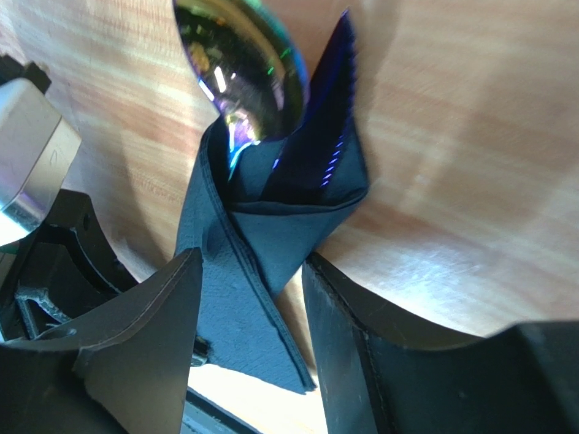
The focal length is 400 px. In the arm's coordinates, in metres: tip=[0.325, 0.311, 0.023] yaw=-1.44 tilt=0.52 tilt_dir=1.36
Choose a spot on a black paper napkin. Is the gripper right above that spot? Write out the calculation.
Black paper napkin: at (257, 220)
Spot straight below the gripper: (257, 254)
Error right in the picture ≈ 0.000 m
Error up in the picture ≈ 0.019 m
Picture right, in the arm's axes = (cos(yaw), sin(yaw)) = (cos(-1.44), sin(-1.44)) = (0.130, -0.991)
Picture up, in the arm's axes = (-sin(yaw), cos(yaw)) = (0.991, 0.130)
Move = error right × picture right + error up × picture up = 0.000 × (0.130, -0.991) + 0.019 × (0.991, 0.130) = (0.019, 0.002) m
Goal = tip + move = (0.325, 0.311) + (0.019, 0.002) = (0.344, 0.313) m
Distance to move = √(0.019² + 0.002²) = 0.019 m
Lined up (within 0.02 m)? 0.019 < 0.02, so yes
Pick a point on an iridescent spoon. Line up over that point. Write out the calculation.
Iridescent spoon: at (244, 54)
Spot straight below the gripper: (257, 254)
Error right in the picture ≈ 0.001 m
Error up in the picture ≈ 0.078 m
Picture right, in the arm's axes = (cos(yaw), sin(yaw)) = (cos(-1.44), sin(-1.44)) = (0.130, -0.991)
Picture up, in the arm's axes = (-sin(yaw), cos(yaw)) = (0.991, 0.130)
Move = error right × picture right + error up × picture up = 0.001 × (0.130, -0.991) + 0.078 × (0.991, 0.130) = (0.077, 0.009) m
Goal = tip + move = (0.325, 0.311) + (0.077, 0.009) = (0.402, 0.320) m
Distance to move = √(0.077² + 0.009²) = 0.078 m
Lined up before moving (within 0.02 m)? 0.078 ≥ 0.02, so no
